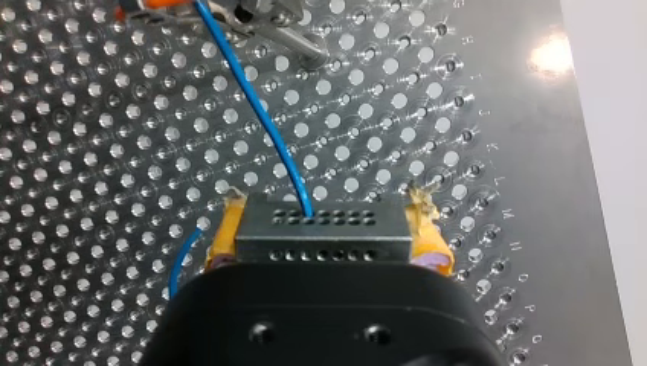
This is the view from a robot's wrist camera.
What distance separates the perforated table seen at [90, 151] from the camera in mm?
Roughly 303 mm
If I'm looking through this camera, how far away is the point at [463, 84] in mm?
Roughly 279 mm
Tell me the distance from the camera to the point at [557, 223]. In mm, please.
Roughly 288 mm
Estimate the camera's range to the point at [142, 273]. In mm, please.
Roughly 316 mm
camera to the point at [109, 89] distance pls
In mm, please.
Roughly 293 mm
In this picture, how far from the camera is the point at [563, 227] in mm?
Roughly 288 mm
